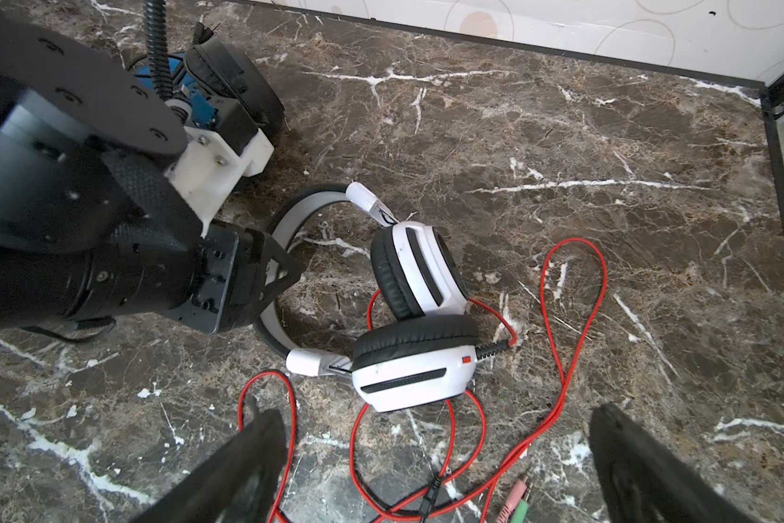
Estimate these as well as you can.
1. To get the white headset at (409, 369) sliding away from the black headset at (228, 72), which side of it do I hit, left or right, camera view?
Left.
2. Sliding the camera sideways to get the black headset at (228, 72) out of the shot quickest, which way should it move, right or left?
Right.
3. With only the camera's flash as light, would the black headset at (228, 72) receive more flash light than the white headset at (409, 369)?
No.
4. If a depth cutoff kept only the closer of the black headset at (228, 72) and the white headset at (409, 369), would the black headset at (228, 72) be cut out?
Yes.
